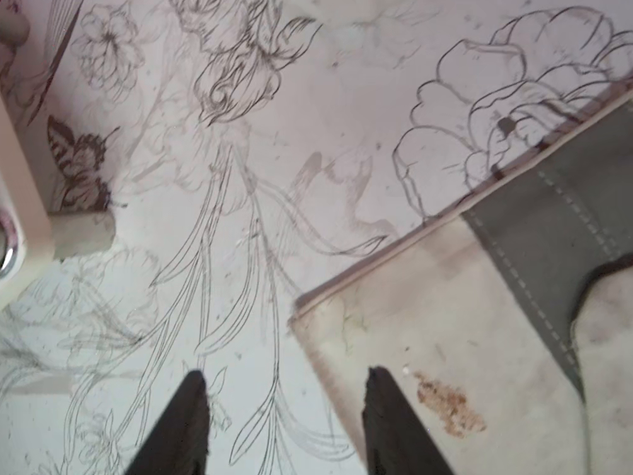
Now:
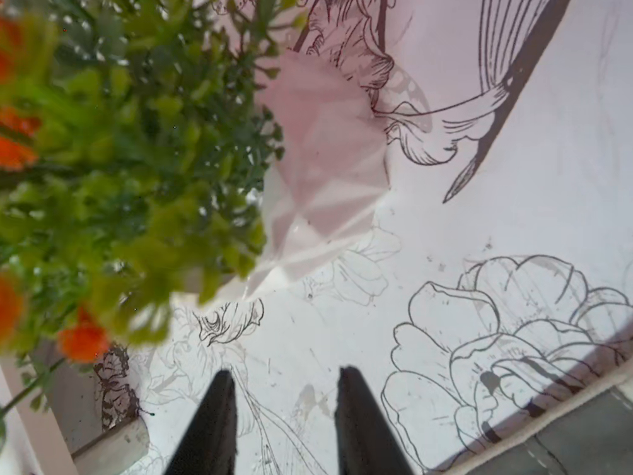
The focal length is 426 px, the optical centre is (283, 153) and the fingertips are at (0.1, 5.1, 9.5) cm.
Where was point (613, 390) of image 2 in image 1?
[627, 103]
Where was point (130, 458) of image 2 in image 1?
[94, 243]
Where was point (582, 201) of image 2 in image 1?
out of view
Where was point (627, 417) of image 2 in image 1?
out of view
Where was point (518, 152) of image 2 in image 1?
out of view
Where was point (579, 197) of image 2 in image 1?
out of view
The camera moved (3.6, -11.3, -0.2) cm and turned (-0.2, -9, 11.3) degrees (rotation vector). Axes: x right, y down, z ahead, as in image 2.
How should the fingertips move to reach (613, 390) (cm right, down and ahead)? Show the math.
Match in image 1: (627, 103)
Lens distortion: small
With the camera's turn undone = (627, 103) rotated by (0.2, 9, -11.3) degrees = (734, 9)
Disparity in y = 9 - 390 = -381 px
Pixels from centre = 9 - 153 = -144 px
Depth = (focal length * move down - pixels from centre * move ahead) / disparity = (426 * (-11.3) - (-144) * (-0.2)) / (-381) = (-4813.8 - 28.8) / (-381) = -4842.6 / (-381) = 12.7 cm
Right of the camera ~ 9.9 cm
Down from the camera ~ 6.6 cm
Offset = (right, down, depth) - fingertips = (9.9, 6.6, 12.7) - (0.1, 5.1, 9.5) = (9.8, 1.5, 3.2) cm
Would closing now pinch that exact spot? no
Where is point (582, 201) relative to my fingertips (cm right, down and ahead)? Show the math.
Match in image 1: out of view, so can't triangulate
Estimated depth ~ 14.5 cm
Right of the camera = (x - centre x) * depth / focal length = (582 - 283) * 14.5 / 426 = 10.2 cm
Down from the camera = (y - centre y) * depth / focal length = (201 - 153) * 14.5 / 426 = 1.6 cm
Offset = (right, down, depth) - fingertips = (10.2, 1.6, 14.5) - (0.1, 5.1, 9.5) = (10.1, -3.5, 5.0) cm
Would closing now pinch that exact spot? no
